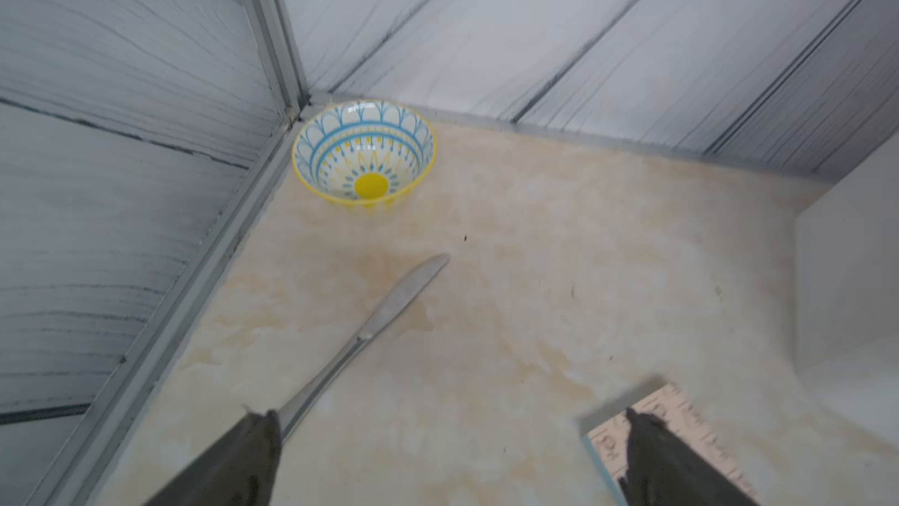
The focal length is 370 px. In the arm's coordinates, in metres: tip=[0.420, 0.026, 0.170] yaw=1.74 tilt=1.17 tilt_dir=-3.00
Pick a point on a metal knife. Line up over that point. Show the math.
Metal knife: pixel (392, 301)
Where the gripper would land: (415, 489)
Error right in the picture ≈ -0.020 m
Error up in the picture ≈ 0.112 m
Picture right, in the arm's axes = (cos(yaw), sin(yaw)) = (cos(1.74), sin(1.74)) = (-0.168, 0.986)
Picture up, in the arm's axes = (-sin(yaw), cos(yaw)) = (-0.986, -0.168)
Move = error right · picture right + error up · picture up = -0.020 · (-0.168, 0.986) + 0.112 · (-0.986, -0.168) = (-0.107, -0.039) m
Target = tip + move = (0.420, 0.026) + (-0.107, -0.039) = (0.313, -0.013) m
Length of the move = √((-0.107)² + (-0.039)²) = 0.114 m
Lined up already (within 0.02 m)? 0.114 ≥ 0.02, so no
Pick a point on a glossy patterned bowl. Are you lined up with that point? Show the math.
Glossy patterned bowl: pixel (364, 155)
Where the gripper would land: (415, 489)
Error right in the picture ≈ -0.058 m
Error up in the picture ≈ 0.255 m
Picture right, in the arm's axes = (cos(yaw), sin(yaw)) = (cos(1.74), sin(1.74)) = (-0.168, 0.986)
Picture up, in the arm's axes = (-sin(yaw), cos(yaw)) = (-0.986, -0.168)
Move = error right · picture right + error up · picture up = -0.058 · (-0.168, 0.986) + 0.255 · (-0.986, -0.168) = (-0.242, -0.100) m
Target = tip + move = (0.420, 0.026) + (-0.242, -0.100) = (0.178, -0.074) m
Length of the move = √((-0.242)² + (-0.100)²) = 0.262 m
Lined up (within 0.02 m)? 0.262 ≥ 0.02, so no
